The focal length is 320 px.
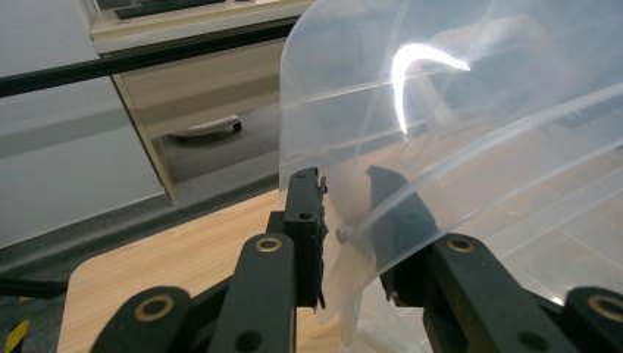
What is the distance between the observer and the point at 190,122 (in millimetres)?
1328

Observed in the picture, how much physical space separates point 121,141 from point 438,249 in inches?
54.18

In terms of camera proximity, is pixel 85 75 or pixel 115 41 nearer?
pixel 85 75

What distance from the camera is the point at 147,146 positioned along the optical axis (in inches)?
50.44

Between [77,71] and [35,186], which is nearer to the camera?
[77,71]

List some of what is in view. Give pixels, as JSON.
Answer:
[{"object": "thin lid wall", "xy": [382, 133]}]

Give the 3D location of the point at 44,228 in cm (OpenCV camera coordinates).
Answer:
(-104.5, 20.5, 123.6)

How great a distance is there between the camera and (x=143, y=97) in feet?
3.925

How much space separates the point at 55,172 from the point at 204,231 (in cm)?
106.9

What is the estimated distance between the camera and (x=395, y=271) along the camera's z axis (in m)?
0.082

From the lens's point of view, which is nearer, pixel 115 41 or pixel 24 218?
pixel 115 41

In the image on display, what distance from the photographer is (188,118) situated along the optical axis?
4.320 ft

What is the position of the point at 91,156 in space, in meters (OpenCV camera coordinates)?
(-0.825, -0.073, 1.186)

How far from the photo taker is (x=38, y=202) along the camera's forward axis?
1.178 m

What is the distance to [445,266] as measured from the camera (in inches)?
2.57

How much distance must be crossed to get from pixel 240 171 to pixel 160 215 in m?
0.415

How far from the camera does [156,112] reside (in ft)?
4.085

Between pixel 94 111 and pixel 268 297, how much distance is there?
1331 millimetres
